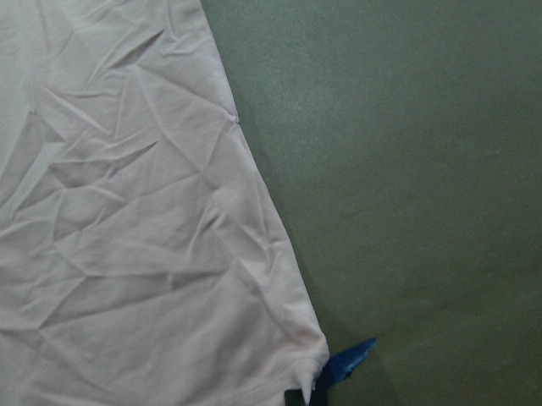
The spot at pixel x=71, y=191 — depth?
1) 368 millimetres
2) 207 millimetres
2)
The spot at pixel x=141, y=78 is how far from the camera?
1) 225 millimetres
2) 147 millimetres
3) 343 millimetres
1)
From where this photo was taken, how far away is the spot at pixel x=24, y=142?
1) 223 millimetres
2) 383 millimetres
1)
From the camera, how far is the spot at pixel x=379, y=75?
1) 110 millimetres
2) 204 millimetres
2)
Can you estimate how far the spot at pixel x=379, y=75 is from the spot at pixel x=141, y=78?
1) 28 millimetres
2) 61 millimetres
3) 133 millimetres
3)
Depth to the spot at pixel x=500, y=231, please.
1) 47 millimetres
2) 171 millimetres
3) 90 millimetres
4) 324 millimetres
2)
Say how far the spot at pixel x=500, y=231 is from the spot at pixel x=338, y=224.
1) 43 millimetres
2) 114 millimetres
3) 186 millimetres
4) 70 millimetres
4)
Estimate how far from the lens the spot at pixel x=460, y=255 is.
1) 170 millimetres
2) 59 millimetres
3) 100 millimetres
4) 287 millimetres
1)
